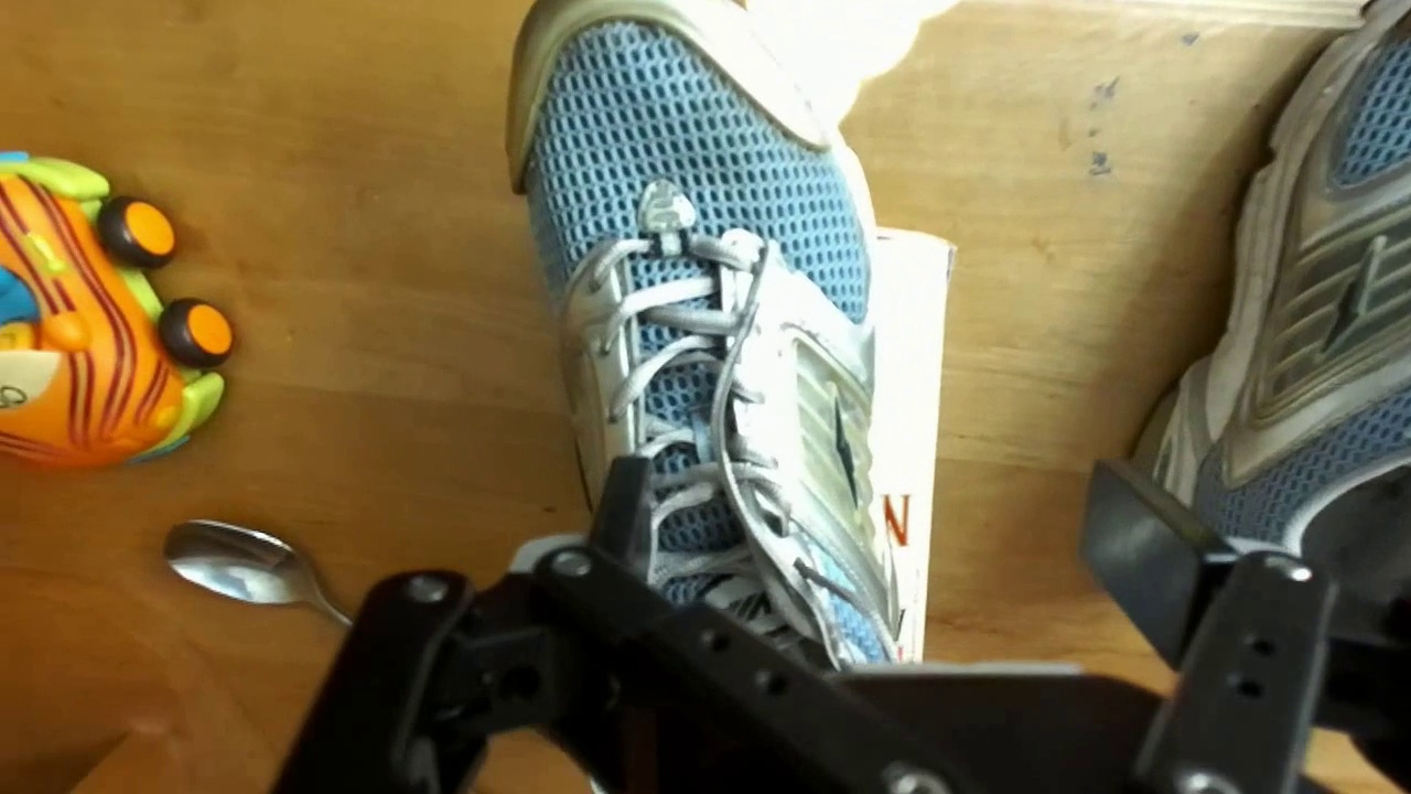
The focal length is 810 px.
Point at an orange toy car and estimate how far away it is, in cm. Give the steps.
Pixel: (110, 389)
Edge pixels: (116, 196), (116, 462)
Span in the image = 462 - 196 = 266 px
Physical span ~ 10.2 cm
Distance from the camera = focal length * physical span / span in the image = 810 * 10.2 / 266 = 31.1 cm
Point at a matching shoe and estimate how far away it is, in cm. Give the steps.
Pixel: (688, 178)
Edge pixels: (563, 340), (867, 322)
Span in the image = sqrt((867 - 563)**2 + (340 - 322)**2) = 305 px
Physical span ~ 8.8 cm
Distance from the camera = focal length * physical span / span in the image = 810 * 8.8 / 305 = 23.4 cm
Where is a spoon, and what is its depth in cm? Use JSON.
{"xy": [227, 558], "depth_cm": 36.0}
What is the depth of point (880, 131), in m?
0.304
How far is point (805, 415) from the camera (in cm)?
21.9
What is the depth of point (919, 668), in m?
0.098
